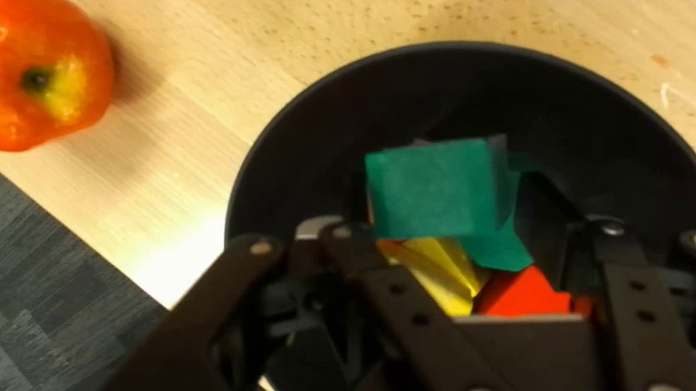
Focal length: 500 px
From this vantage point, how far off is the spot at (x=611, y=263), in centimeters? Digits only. 10.2
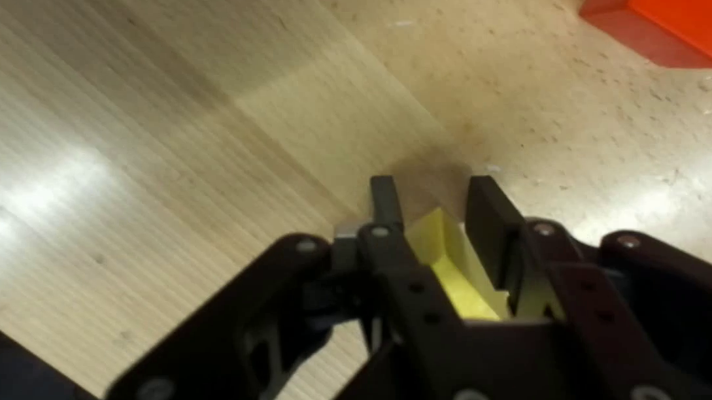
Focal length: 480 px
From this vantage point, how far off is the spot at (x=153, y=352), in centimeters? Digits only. 8.5
